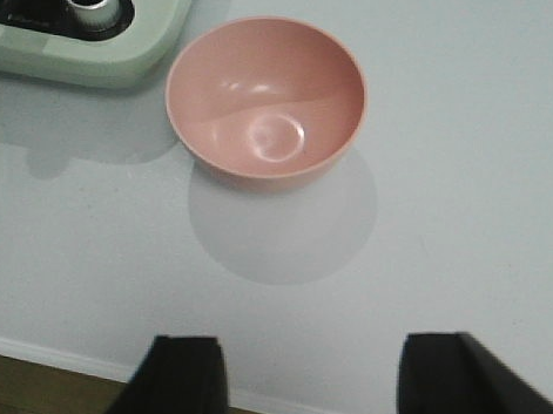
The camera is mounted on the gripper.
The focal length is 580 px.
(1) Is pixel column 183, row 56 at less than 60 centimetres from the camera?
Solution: yes
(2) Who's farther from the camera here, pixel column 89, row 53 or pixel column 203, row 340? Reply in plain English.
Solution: For pixel column 89, row 53 versus pixel column 203, row 340, the deeper object is pixel column 89, row 53.
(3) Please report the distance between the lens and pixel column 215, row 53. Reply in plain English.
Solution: Relative to the camera, pixel column 215, row 53 sits at a depth of 41.2 centimetres.
